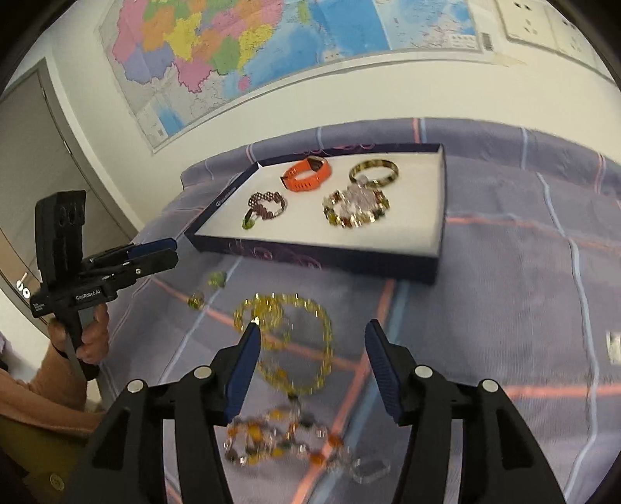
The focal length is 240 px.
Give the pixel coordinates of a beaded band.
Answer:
(266, 207)

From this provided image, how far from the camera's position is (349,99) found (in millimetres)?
308

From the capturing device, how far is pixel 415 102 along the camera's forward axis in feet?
0.867

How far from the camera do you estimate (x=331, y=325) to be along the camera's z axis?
16.5cm

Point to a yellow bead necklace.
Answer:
[294, 341]

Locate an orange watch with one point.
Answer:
(306,176)

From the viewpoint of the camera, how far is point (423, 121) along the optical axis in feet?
0.884

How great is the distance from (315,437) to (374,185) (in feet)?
0.804

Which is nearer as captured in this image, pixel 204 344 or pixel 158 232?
pixel 204 344

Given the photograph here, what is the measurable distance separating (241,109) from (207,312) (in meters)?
0.414

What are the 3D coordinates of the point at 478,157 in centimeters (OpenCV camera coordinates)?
(23.9, -15.8, 25.3)

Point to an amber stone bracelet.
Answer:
(280, 438)

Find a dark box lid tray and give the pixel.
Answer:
[440,216]

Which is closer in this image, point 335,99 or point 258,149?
point 335,99

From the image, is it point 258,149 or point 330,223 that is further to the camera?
point 258,149

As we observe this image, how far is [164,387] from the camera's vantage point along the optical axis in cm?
6.9

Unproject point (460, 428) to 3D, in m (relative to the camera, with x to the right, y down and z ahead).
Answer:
(0.081, 0.087, 0.088)

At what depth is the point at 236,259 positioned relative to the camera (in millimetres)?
257

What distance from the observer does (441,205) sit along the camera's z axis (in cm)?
18.7

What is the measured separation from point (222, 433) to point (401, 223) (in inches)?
8.96

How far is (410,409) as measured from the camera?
61 mm

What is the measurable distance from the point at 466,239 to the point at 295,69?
366 millimetres

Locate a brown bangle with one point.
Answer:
(374, 170)
